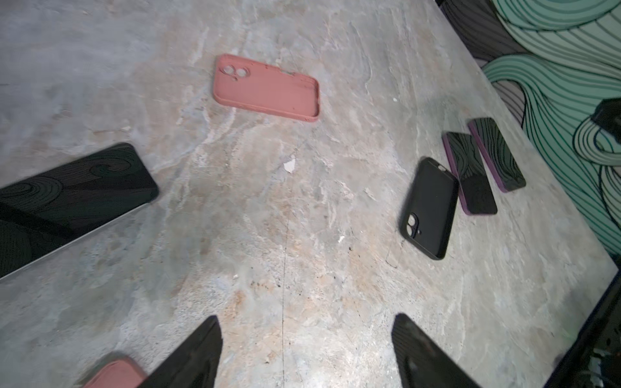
I need to move sideways to line up with the dark phone case at (432, 197), and the move is 20.7 cm right.
Seen from the camera, the dark phone case at (432, 197) lies at a depth of 34.8 cm.
